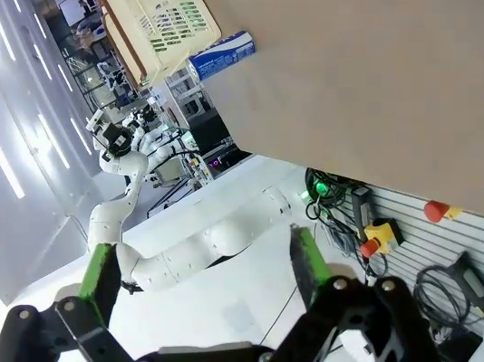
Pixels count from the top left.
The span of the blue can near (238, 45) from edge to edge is 4.8 centimetres.
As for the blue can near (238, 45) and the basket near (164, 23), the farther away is the basket.
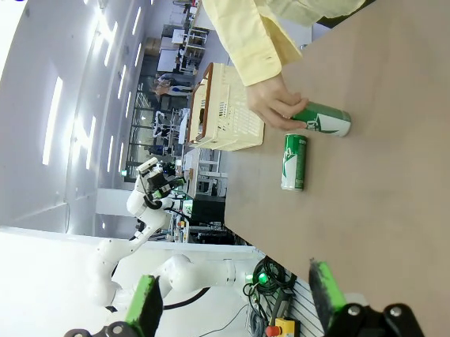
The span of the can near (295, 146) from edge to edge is 5.2 centimetres.
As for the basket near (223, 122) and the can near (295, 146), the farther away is the basket.
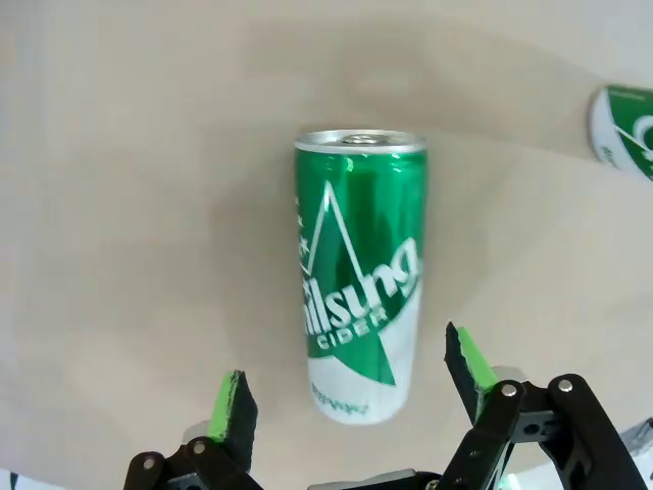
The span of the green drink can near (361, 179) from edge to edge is 4.5 centimetres.
